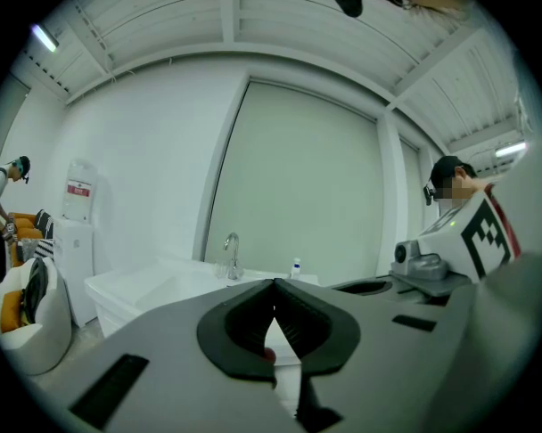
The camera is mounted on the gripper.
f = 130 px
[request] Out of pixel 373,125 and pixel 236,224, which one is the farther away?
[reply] pixel 373,125
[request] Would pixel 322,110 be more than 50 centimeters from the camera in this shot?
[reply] yep
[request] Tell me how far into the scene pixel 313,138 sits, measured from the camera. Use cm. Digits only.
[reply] 107.9
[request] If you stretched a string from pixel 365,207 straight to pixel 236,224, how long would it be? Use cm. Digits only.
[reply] 115.4
